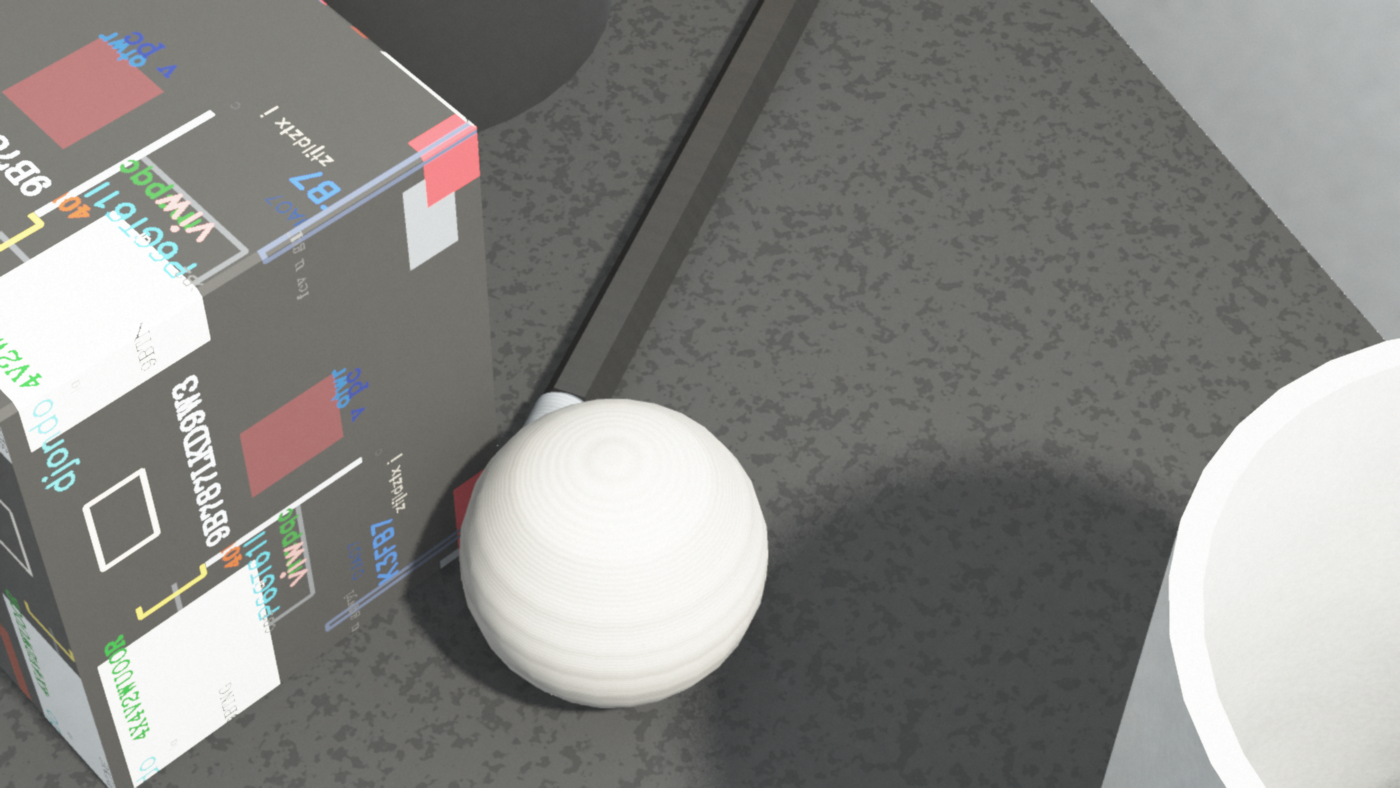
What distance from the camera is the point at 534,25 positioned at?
38.6 centimetres

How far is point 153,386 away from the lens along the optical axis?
0.271 meters

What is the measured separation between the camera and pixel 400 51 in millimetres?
376

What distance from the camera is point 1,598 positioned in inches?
11.98

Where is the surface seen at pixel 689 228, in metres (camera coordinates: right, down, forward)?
(-0.002, -0.025, 0.374)

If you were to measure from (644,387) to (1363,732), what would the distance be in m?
0.118

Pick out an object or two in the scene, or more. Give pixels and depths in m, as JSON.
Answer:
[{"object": "ball", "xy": [613, 553], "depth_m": 0.300}]

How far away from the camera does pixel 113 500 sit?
10.96 inches

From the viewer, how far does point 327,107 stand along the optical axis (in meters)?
0.285

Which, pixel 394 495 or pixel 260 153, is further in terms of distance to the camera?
pixel 394 495

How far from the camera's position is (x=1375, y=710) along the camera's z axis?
0.956ft

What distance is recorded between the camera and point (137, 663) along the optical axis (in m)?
0.301

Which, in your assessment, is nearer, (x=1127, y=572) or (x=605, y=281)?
(x=1127, y=572)

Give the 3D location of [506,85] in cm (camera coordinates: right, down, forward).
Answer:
(-3.1, -4.9, 39.1)

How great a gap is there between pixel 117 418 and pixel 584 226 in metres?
0.125

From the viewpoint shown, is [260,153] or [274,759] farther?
[274,759]

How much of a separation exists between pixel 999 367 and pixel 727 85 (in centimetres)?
6.5

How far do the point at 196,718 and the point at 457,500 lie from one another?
1.76 inches
